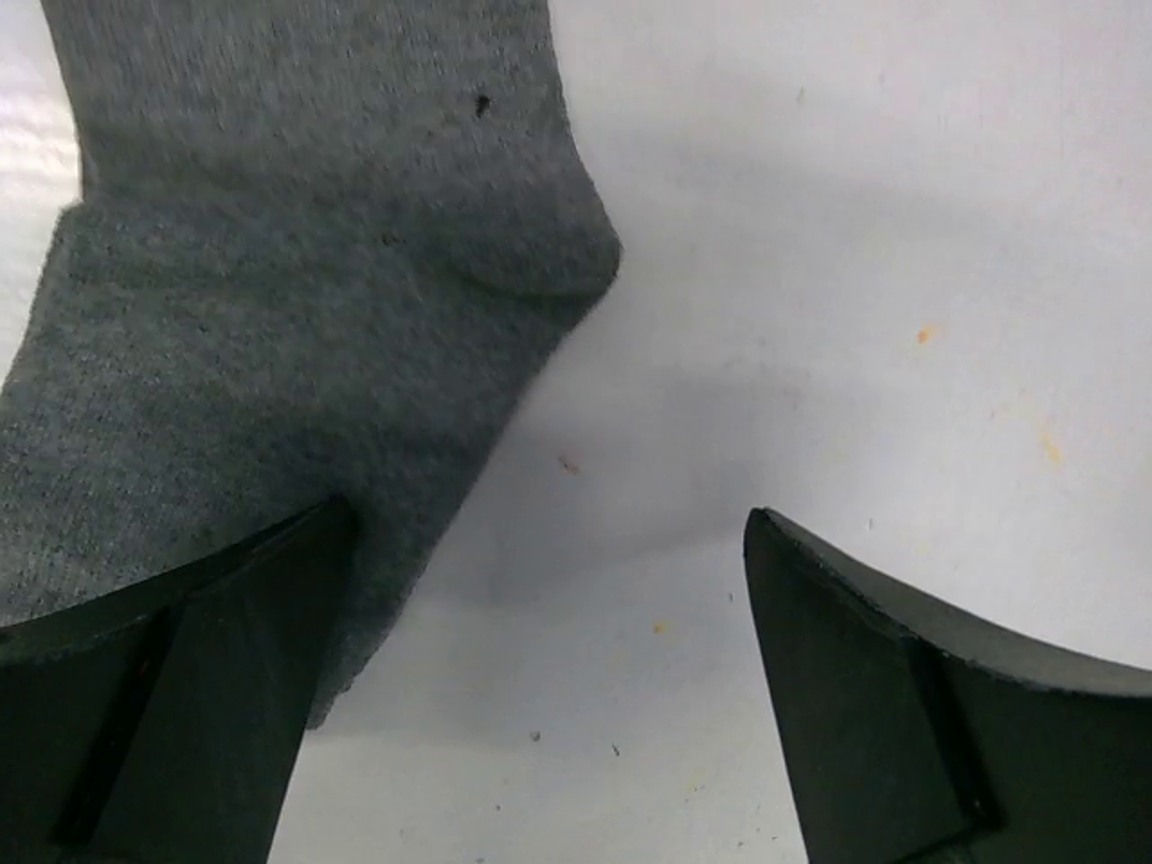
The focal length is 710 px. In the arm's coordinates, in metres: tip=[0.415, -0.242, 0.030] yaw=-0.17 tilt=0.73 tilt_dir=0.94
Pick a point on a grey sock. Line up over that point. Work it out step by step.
Grey sock: at (272, 324)
Where the gripper would land: (516, 495)
Error right in the picture ≈ -0.050 m
Error up in the picture ≈ 0.041 m
Picture right, in the arm's axes = (cos(yaw), sin(yaw)) = (cos(-0.17), sin(-0.17)) = (0.986, -0.169)
Picture up, in the arm's axes = (-sin(yaw), cos(yaw)) = (0.169, 0.986)
Move = error right · picture right + error up · picture up = -0.050 · (0.986, -0.169) + 0.041 · (0.169, 0.986) = (-0.042, 0.049) m
Goal = tip + move = (0.415, -0.242) + (-0.042, 0.049) = (0.373, -0.193) m
Distance to move = √((-0.042)² + 0.049²) = 0.065 m
Lined up to begin with (within 0.02 m)? 0.065 ≥ 0.02, so no
